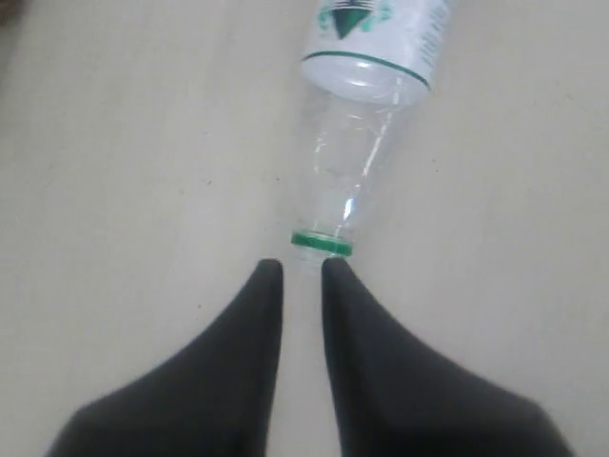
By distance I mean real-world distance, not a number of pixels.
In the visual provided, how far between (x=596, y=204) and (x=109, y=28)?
295mm

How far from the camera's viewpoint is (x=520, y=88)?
262 mm

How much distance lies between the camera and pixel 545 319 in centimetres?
24.6

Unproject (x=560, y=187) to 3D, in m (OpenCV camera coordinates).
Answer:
(0.139, -0.011, 0.254)

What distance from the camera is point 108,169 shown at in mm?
275

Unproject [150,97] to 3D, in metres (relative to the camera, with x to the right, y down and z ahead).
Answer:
(-0.090, -0.065, 0.279)

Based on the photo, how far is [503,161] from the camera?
10.17 inches

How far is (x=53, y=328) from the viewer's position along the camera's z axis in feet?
0.872

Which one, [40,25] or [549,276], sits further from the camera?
[40,25]

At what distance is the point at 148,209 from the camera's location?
0.270 metres

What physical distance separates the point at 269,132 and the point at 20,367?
0.630 ft

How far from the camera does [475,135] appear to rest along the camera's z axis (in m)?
0.262

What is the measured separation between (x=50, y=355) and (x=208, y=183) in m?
0.130

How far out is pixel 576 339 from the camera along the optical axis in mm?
244

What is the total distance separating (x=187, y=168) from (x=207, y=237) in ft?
0.139

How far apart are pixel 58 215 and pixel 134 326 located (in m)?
0.079

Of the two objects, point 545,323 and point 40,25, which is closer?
point 545,323

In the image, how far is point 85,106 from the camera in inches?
11.07

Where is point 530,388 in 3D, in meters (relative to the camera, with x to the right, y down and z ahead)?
(0.117, 0.093, 0.243)

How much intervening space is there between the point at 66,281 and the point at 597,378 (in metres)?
0.289
